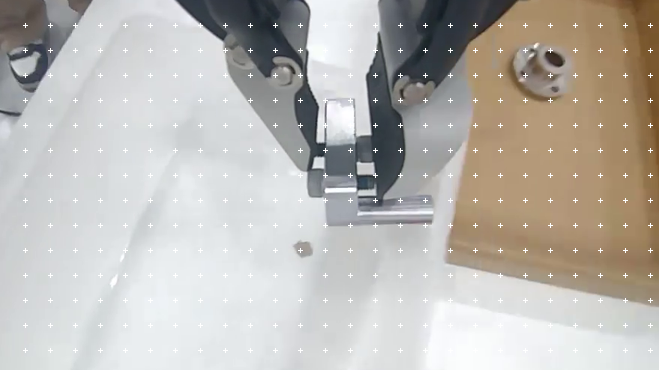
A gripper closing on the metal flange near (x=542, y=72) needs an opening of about 5.3 cm.
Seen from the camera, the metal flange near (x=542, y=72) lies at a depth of 31.5 cm.
